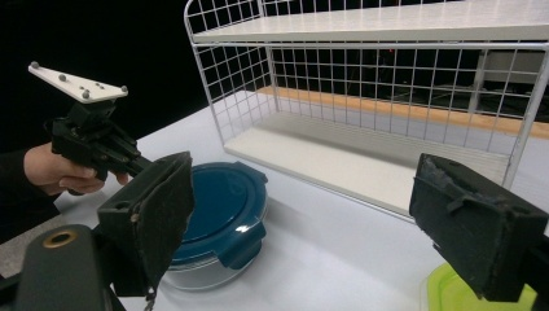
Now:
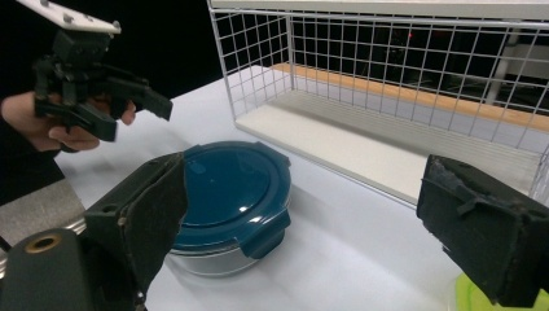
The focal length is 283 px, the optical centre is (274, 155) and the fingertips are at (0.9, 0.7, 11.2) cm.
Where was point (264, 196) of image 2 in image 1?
[242, 210]
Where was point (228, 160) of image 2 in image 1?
[212, 180]
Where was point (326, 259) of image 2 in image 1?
[305, 266]
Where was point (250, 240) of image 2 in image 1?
[228, 251]
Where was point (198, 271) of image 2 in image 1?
[184, 286]
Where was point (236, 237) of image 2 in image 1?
[214, 249]
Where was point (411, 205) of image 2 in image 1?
[390, 212]
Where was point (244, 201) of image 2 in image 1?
[223, 216]
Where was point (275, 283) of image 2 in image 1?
[257, 292]
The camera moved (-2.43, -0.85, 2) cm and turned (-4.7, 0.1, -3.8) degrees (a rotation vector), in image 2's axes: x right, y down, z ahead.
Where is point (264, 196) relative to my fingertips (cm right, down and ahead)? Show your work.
In image 1: (242, 210)
Lens distortion: small
Without the rotation = (242, 210) rotated by (4.7, -0.1, 3.8) degrees = (239, 184)
Disparity in x = 239 − 264 = -25 px
Pixels from centre = 239 − 274 = -35 px
Depth = (focal length × move right − pixels from centre × move ahead) / disparity = (283 × (-2.43) − (-35) × 2) / (-25) = (-687.69 − (-70)) / (-25) = -617.69 / (-25) = 24.7 cm
Right of the camera = (x − centre x) × depth / focal length = (264 − 274) × 24.7 / 283 = -0.9 cm
Down from the camera = (y − centre y) × depth / focal length = (196 − 155) × 24.7 / 283 = 3.6 cm
From the fingertips = (right, down, depth) − fingertips = (-0.9, 3.6, 24.7) − (0.9, 0.7, 11.2) = (-1.8, 2.9, 13.5) cm
If I closed now, would that point be between the fingertips? no
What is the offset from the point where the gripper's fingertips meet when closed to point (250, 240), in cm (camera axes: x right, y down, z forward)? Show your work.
In image 1: (228, 251)
Lens distortion: small
Without the rotation = (228, 251) rotated by (4.7, -0.1, 3.8) degrees = (223, 223)
Disparity in x = 223 − 250 = -27 px
Pixels from centre = 223 − 274 = -51 px
Depth = (focal length × move right − pixels from centre × move ahead) / disparity = (283 × (-2.43) − (-51) × 2) / (-27) = (-687.69 − (-102)) / (-27) = -585.69 / (-27) = 21.7 cm
Right of the camera = (x − centre x) × depth / focal length = (250 − 274) × 21.7 / 283 = -1.8 cm
Down from the camera = (y − centre y) × depth / focal length = (240 − 155) × 21.7 / 283 = 6.5 cm
From the fingertips = (right, down, depth) − fingertips = (-1.8, 6.5, 21.7) − (0.9, 0.7, 11.2) = (-2.7, 5.8, 10.5) cm
If I closed now, would that point be between the fingertips? no
